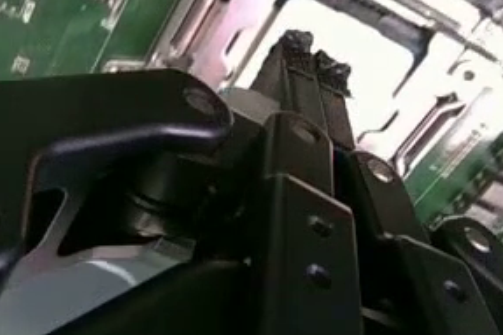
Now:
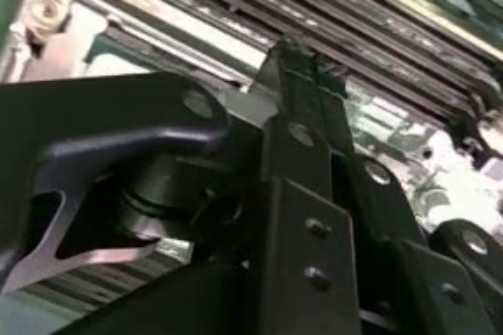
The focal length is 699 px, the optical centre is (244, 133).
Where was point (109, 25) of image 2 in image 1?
out of view
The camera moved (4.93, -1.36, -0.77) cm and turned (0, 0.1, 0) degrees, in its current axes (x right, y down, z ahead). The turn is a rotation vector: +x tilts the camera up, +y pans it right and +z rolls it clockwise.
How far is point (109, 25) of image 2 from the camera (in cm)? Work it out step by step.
In image 1: out of view, so can't triangulate
Estimated depth ≈ 18.2 cm
